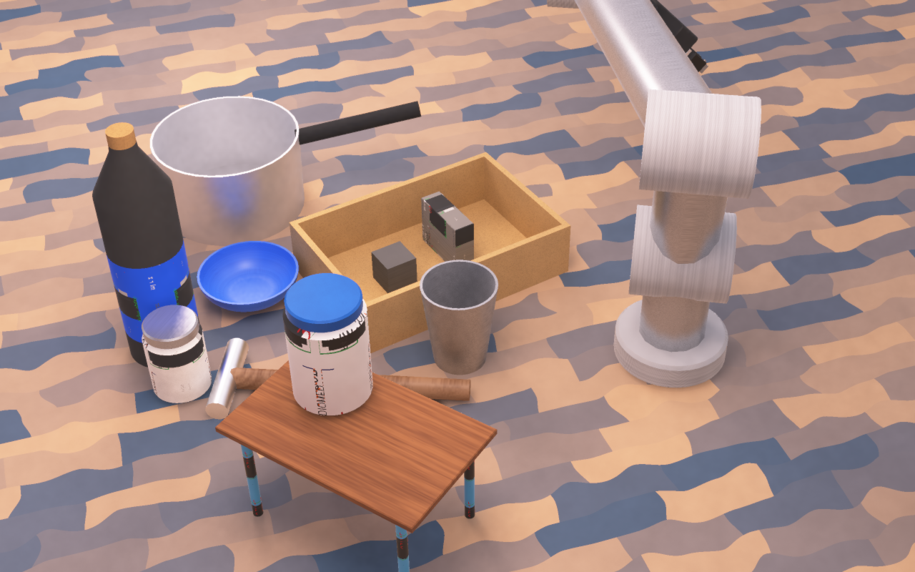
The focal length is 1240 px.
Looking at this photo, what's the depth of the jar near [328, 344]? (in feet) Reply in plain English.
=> Roughly 3.9 ft from the viewpoint.
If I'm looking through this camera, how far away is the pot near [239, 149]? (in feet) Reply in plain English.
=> Looks like 5.9 ft.
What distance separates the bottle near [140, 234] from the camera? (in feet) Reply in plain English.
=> Around 4.5 ft.
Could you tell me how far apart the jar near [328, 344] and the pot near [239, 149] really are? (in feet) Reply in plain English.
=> The distance is about 2.3 ft.
